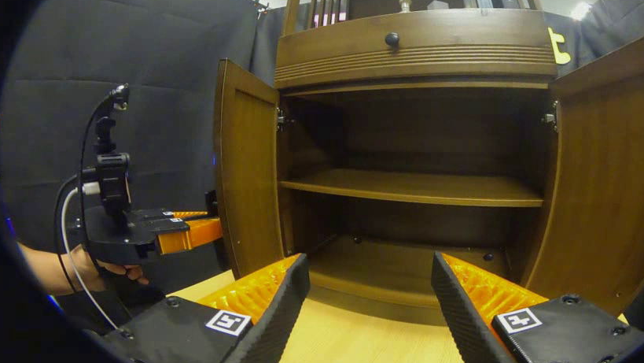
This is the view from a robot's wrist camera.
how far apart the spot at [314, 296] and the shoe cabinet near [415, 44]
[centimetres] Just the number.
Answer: 71.7
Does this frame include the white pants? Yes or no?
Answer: No
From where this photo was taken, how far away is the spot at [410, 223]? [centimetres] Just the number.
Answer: 80.7
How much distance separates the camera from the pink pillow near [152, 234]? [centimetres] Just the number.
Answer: Can't see any pink pillow
